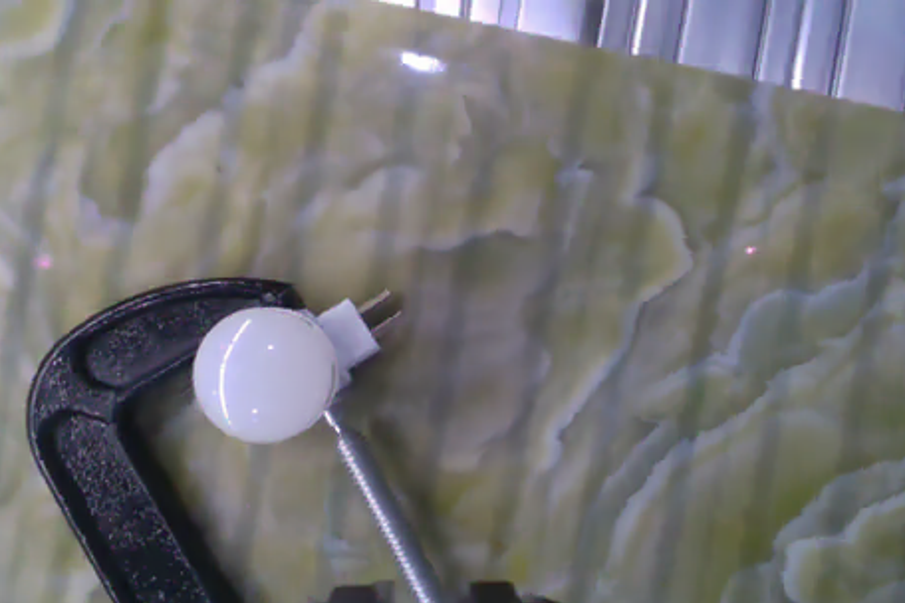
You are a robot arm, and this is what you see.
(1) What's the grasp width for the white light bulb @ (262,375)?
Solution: 5.2 cm.
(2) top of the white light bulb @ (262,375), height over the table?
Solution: 10.3 cm.
